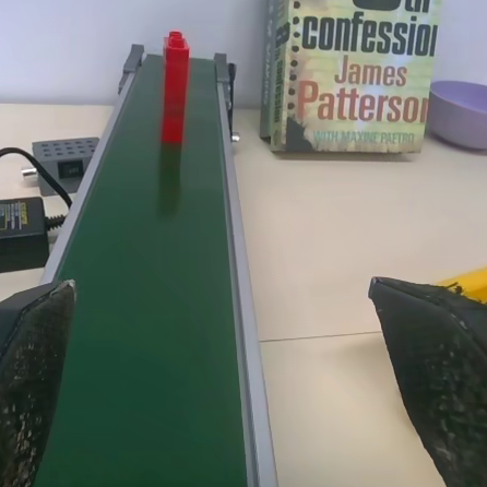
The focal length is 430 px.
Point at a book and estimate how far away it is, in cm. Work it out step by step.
Pixel: (349, 52)
Edges: (264, 69), (431, 71)
Span in pixels = sqrt((431 - 264)^2 + (71 - 69)^2) = 167 px
True span: about 18.2 cm
Depth = focal length * true span / span in pixels = 430 * 18.2 / 167 = 46.9 cm
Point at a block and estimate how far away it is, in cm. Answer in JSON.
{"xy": [66, 158], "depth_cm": 37.7}
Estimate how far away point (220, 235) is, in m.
0.234
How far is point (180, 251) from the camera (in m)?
0.220
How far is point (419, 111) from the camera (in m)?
0.476
